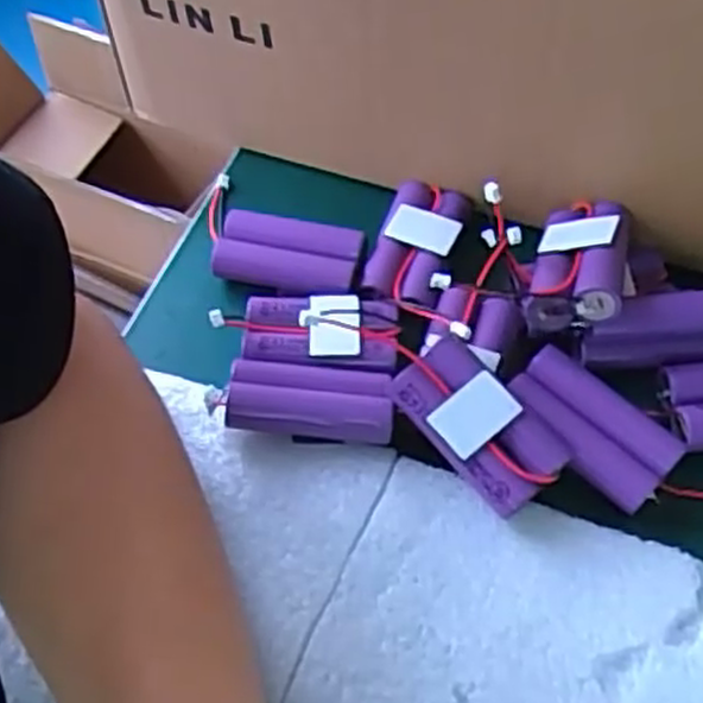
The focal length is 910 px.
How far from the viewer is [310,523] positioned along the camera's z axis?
34.8 centimetres

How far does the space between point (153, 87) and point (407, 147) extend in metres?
0.14

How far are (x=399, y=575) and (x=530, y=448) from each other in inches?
2.66

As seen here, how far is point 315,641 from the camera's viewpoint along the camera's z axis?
323 millimetres

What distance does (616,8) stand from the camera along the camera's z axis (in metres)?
0.32

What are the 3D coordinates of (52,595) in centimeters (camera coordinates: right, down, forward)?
(-9.3, 7.6, 28.3)

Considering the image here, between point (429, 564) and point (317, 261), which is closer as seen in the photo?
point (429, 564)

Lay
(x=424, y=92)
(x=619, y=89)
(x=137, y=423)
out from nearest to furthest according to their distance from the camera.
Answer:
1. (x=137, y=423)
2. (x=619, y=89)
3. (x=424, y=92)

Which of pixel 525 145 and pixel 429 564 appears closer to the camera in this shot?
pixel 429 564

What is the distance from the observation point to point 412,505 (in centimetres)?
35.2

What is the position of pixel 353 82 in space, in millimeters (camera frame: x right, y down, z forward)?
(1, -120, 399)

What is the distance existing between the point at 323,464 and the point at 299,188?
6.21 inches

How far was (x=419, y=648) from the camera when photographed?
324 mm

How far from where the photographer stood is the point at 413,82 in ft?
1.27

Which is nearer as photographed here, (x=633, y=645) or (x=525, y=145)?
(x=633, y=645)

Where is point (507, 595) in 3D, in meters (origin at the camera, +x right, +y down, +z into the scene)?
(0.055, 0.086, 0.333)

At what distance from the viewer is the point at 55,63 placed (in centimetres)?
106.4

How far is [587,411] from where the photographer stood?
0.36 meters

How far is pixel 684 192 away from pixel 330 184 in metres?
0.17

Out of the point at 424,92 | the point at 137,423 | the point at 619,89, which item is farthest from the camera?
the point at 424,92

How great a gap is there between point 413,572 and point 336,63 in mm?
214

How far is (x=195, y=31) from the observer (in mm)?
403
